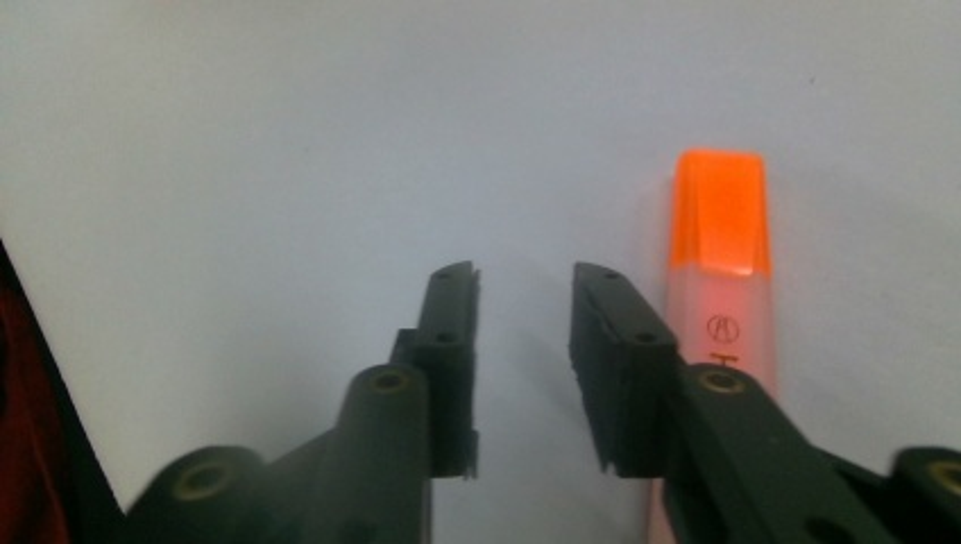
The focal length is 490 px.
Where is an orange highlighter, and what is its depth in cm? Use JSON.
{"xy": [719, 277], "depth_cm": 12.4}
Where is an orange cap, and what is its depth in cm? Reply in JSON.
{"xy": [719, 236], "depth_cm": 12.8}
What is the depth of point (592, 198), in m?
0.16
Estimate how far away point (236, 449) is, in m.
0.06
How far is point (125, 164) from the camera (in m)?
0.19
